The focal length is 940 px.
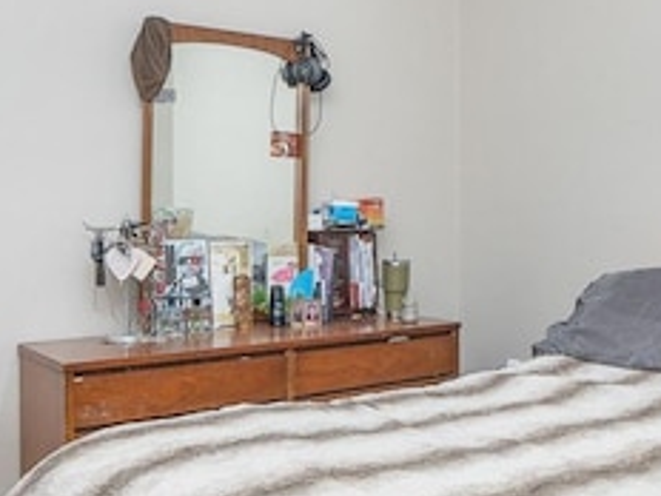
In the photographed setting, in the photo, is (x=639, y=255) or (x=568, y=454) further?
(x=639, y=255)

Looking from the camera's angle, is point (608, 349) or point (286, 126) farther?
point (286, 126)

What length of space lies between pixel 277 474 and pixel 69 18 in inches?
80.0

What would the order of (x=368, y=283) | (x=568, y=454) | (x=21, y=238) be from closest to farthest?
(x=568, y=454)
(x=21, y=238)
(x=368, y=283)

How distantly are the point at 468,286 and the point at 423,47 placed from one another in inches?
39.8

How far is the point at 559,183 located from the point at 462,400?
1595 millimetres

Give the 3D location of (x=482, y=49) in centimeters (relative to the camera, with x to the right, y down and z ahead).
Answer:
(63, -81, 377)

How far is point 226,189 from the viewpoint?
3.36 meters

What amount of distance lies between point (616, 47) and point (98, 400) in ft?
6.72

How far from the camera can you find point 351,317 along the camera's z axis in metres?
3.49

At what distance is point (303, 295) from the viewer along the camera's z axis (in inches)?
130

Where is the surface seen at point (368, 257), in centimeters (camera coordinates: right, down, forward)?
(16, 4, 357)

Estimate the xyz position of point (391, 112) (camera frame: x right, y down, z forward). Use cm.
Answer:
(26, -55, 374)

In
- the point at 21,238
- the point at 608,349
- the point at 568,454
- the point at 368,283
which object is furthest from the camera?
the point at 368,283

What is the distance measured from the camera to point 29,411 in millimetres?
2899

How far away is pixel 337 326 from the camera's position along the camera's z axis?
10.8 feet

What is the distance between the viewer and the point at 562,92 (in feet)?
11.2

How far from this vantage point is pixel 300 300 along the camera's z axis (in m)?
3.29

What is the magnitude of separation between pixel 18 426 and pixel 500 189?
6.34ft

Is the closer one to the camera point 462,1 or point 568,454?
point 568,454

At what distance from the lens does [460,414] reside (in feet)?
6.31

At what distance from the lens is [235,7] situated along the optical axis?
3365mm

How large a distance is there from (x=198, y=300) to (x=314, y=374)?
452mm
